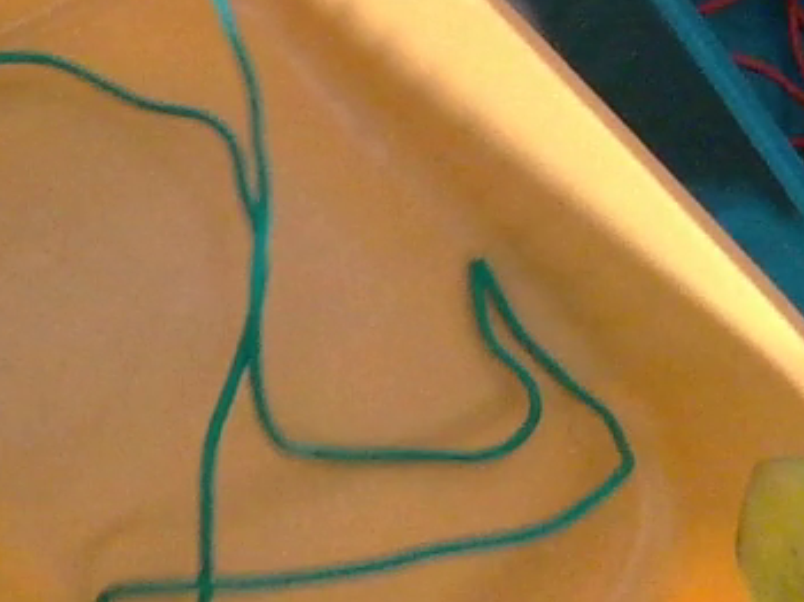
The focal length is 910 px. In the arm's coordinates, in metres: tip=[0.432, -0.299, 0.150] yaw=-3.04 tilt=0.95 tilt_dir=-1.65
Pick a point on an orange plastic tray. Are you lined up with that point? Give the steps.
Orange plastic tray: at (577, 281)
Spot straight below the gripper: (203, 572)
Gap right in the image ≈ 0.088 m
Gap up in the image ≈ 0.068 m
Image right, in the arm's axes = (cos(yaw), sin(yaw)) = (cos(-3.04), sin(-3.04)) = (-0.995, -0.101)
Image up, in the arm's axes = (-sin(yaw), cos(yaw)) = (0.101, -0.995)
Move = gap right × image right + gap up × image up = 0.088 × (-0.995, -0.101) + 0.068 × (0.101, -0.995) = (-0.081, -0.077) m
Goal = tip + move = (0.432, -0.299) + (-0.081, -0.077) = (0.351, -0.376) m
Length of the move = √((-0.081)² + (-0.077)²) = 0.112 m
Lined up (within 0.02 m)? 0.112 ≥ 0.02, so no
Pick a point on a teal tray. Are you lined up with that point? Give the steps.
Teal tray: at (623, 51)
Spot straight below the gripper: (203, 572)
Gap right in the image ≈ 0.098 m
Gap up in the image ≈ 0.128 m
Image right, in the arm's axes = (cos(yaw), sin(yaw)) = (cos(-3.04), sin(-3.04)) = (-0.995, -0.101)
Image up, in the arm's axes = (-sin(yaw), cos(yaw)) = (0.101, -0.995)
Move = gap right × image right + gap up × image up = 0.098 × (-0.995, -0.101) + 0.128 × (0.101, -0.995) = (-0.085, -0.137) m
Goal = tip + move = (0.432, -0.299) + (-0.085, -0.137) = (0.347, -0.436) m
Length of the move = √((-0.085)² + (-0.137)²) = 0.161 m
Lined up (within 0.02 m)? 0.161 ≥ 0.02, so no
